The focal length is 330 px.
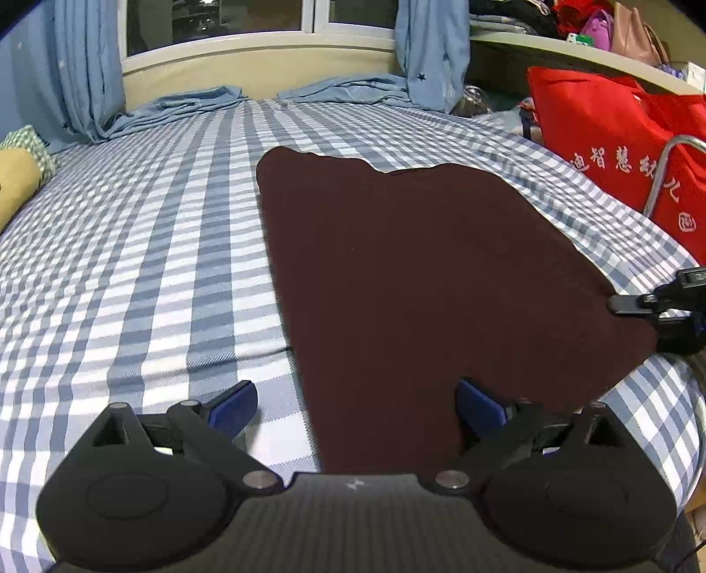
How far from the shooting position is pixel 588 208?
1.484 feet

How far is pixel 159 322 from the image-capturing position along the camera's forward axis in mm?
213

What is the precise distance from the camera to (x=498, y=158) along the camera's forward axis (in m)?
0.537

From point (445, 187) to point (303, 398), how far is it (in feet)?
0.931

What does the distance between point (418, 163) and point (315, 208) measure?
0.278 meters

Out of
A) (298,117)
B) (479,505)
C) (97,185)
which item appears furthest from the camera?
(298,117)

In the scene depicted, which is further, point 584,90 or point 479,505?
point 584,90

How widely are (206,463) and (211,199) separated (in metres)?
0.377

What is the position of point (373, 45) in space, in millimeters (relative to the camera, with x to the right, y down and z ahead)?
(63, -1098, 1053)

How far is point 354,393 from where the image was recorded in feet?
0.555

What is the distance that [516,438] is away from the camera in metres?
0.075

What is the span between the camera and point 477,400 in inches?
4.86

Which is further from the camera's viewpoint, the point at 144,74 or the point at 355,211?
the point at 144,74

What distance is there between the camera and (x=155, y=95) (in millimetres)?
862

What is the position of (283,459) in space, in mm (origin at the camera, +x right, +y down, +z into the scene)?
(-37, 75, 146)

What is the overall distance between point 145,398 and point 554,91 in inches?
33.62

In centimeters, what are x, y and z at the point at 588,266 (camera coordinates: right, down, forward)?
(21.9, -3.9, 25.5)

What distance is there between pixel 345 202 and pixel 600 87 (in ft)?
2.081

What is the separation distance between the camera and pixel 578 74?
453 millimetres

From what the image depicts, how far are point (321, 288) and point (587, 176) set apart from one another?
2.159 ft

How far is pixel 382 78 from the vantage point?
3.441 ft

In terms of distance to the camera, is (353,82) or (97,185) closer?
(97,185)

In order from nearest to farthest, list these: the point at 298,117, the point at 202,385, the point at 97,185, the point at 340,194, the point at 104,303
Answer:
the point at 202,385 → the point at 104,303 → the point at 340,194 → the point at 97,185 → the point at 298,117
